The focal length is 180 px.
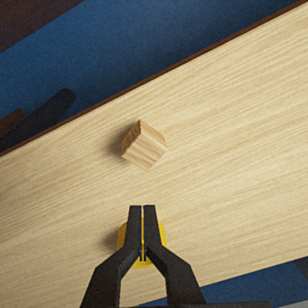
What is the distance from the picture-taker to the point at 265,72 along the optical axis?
9.07 inches

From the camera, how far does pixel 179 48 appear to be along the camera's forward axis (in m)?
0.955

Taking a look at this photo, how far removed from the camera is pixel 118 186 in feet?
1.002

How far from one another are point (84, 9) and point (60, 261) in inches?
39.17

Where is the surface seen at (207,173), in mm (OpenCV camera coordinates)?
(89, 33, 311)

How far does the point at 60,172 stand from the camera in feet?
0.912

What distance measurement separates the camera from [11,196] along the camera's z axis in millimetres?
292

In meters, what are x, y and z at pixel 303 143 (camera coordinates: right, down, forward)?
(0.236, -0.016, 0.298)

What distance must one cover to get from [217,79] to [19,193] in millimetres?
338

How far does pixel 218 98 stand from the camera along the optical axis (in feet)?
0.792

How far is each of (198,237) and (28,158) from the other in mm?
364

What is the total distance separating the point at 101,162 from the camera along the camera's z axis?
0.276 meters

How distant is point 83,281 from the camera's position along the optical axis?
46.8 cm

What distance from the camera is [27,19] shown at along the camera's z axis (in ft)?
2.153

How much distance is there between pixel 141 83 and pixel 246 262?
0.530 m

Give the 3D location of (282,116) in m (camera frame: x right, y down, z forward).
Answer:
(0.183, -0.053, 0.267)
